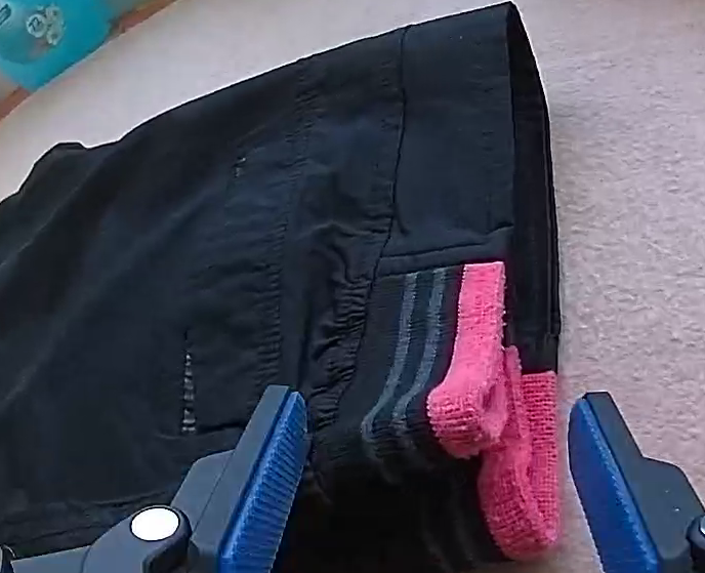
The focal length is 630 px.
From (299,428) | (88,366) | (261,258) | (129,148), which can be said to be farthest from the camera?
(129,148)

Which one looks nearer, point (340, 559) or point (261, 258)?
point (340, 559)

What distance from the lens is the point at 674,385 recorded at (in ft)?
0.432

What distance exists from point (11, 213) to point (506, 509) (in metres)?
0.349

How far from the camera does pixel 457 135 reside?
0.562 feet

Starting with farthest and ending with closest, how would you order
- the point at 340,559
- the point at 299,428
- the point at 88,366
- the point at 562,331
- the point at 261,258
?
the point at 88,366, the point at 261,258, the point at 562,331, the point at 340,559, the point at 299,428

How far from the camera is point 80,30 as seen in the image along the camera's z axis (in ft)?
1.819

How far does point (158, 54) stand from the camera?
1.394 ft

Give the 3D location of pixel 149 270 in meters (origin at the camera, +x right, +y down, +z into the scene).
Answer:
(-0.072, -0.005, 0.216)

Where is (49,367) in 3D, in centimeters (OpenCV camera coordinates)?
(-11.7, 3.2, 22.1)

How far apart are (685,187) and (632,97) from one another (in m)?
0.044

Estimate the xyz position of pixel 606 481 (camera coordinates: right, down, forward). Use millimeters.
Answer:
(37, 30, 87)

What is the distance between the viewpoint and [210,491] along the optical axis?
0.291ft

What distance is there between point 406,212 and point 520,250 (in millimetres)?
31

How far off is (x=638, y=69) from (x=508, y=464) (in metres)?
0.147

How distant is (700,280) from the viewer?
142mm

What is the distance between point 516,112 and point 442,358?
3.41 inches

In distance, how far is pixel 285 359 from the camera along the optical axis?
15.8 centimetres

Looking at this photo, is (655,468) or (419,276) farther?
(419,276)

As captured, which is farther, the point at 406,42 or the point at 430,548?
the point at 406,42

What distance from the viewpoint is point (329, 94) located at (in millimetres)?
207

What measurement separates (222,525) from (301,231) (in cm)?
10.6

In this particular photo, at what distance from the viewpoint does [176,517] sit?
8.1cm
